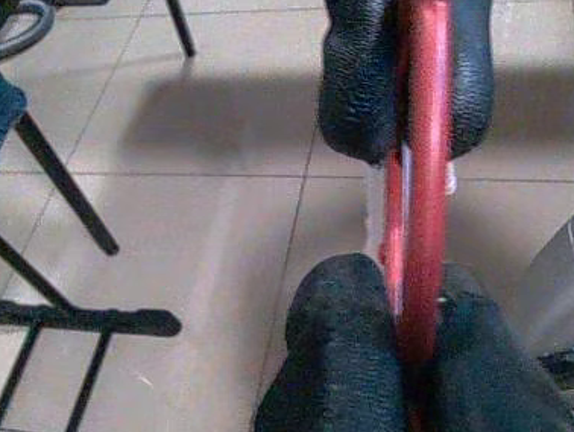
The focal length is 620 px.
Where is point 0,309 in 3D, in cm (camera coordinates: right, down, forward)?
(-51.0, 16.9, 114.9)

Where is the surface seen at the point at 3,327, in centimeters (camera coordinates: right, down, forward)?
(-51.0, 20.4, 116.0)

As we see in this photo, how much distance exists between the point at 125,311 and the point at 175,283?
102 millimetres

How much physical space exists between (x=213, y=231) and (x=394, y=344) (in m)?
1.099

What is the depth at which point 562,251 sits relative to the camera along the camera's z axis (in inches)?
18.74

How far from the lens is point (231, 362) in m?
1.005

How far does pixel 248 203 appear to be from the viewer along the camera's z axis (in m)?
1.176

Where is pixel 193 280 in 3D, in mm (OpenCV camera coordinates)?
(-163, 116, 1112)

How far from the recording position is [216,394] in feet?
3.229

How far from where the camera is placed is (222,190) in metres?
1.210

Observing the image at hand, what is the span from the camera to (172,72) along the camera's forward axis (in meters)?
1.488

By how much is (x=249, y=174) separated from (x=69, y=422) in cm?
53.6

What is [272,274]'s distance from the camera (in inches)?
42.34

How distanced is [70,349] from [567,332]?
86.4 cm

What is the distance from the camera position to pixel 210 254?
3.718 ft

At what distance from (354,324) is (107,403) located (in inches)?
40.94

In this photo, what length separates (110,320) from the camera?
1098 millimetres

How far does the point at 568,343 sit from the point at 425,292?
20.66 inches
